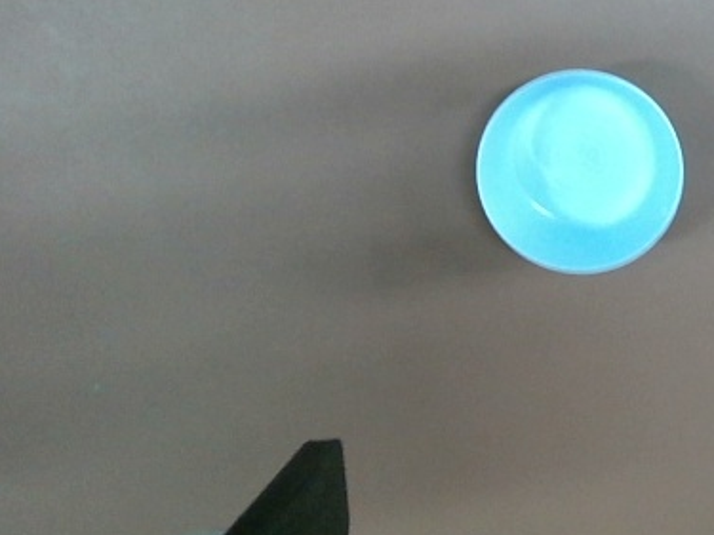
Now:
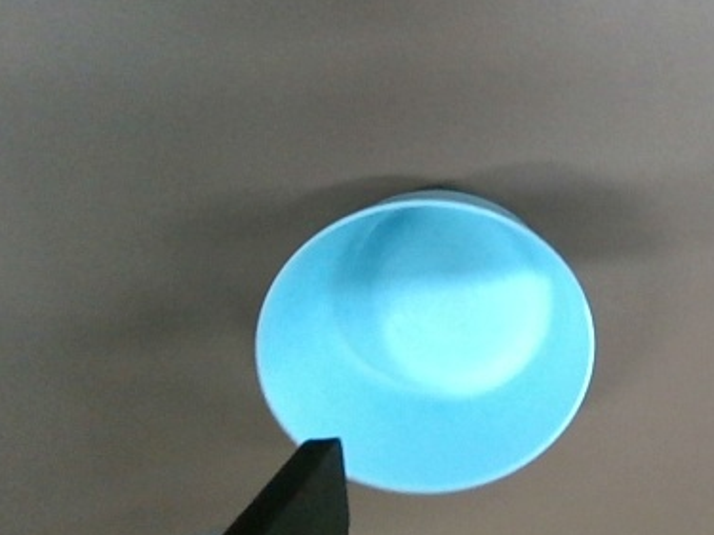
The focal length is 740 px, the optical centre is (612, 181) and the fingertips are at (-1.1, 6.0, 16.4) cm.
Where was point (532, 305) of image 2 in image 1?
[643, 162]
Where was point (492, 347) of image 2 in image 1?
[618, 194]
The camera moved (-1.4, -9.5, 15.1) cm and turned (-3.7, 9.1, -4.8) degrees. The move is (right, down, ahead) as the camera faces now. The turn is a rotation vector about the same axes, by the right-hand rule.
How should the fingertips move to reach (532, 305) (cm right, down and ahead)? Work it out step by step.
Same point in image 1: (643, 162)
Lens distortion: small
Corrected for the turn = (643, 162) rotated by (3.7, -9.1, 4.8) degrees = (529, 111)
Shift in y = 111 − 305 = -194 px
Pixels from centre = 111 − 181 = -70 px
Depth = (focal length × move down − pixels from centre × move ahead) / shift = (740 × (-9.5) − (-70) × 15.1) / (-194) = (-7030 − (-1057)) / (-194) = -5973 / (-194) = 30.8 cm
Right of the camera = (x − centre x) × depth / focal length = (532 − 612) × 30.8 / 740 = -3.3 cm
Down from the camera = (y − centre y) × depth / focal length = (305 − 181) × 30.8 / 740 = 5.2 cm
From the fingertips = (right, down, depth) − fingertips = (-3.3, 5.2, 30.8) − (-1.1, 6.0, 16.4) = (-2.2, -0.8, 14.4) cm
If I closed now, would that point be between the fingertips? no
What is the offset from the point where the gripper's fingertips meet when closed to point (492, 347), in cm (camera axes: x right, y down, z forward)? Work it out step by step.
Same point in image 1: (618, 194)
Lens distortion: small
Corrected for the turn = (618, 194) rotated by (3.7, -9.1, 4.8) degrees = (501, 142)
Shift in y = 142 − 347 = -205 px
Pixels from centre = 142 − 181 = -39 px
Depth = (focal length × move down − pixels from centre × move ahead) / shift = (740 × (-9.5) − (-39) × 15.1) / (-205) = (-7030 − (-588.9)) / (-205) = -6441.1 / (-205) = 31.4 cm
Right of the camera = (x − centre x) × depth / focal length = (492 − 612) × 31.4 / 740 = -5.1 cm
Down from the camera = (y − centre y) × depth / focal length = (347 − 181) × 31.4 / 740 = 7.0 cm
From the fingertips = (right, down, depth) − fingertips = (-5.1, 7.0, 31.4) − (-1.1, 6.0, 16.4) = (-4.0, 1.0, 15.0) cm
If I closed now, would that point be between the fingertips? no
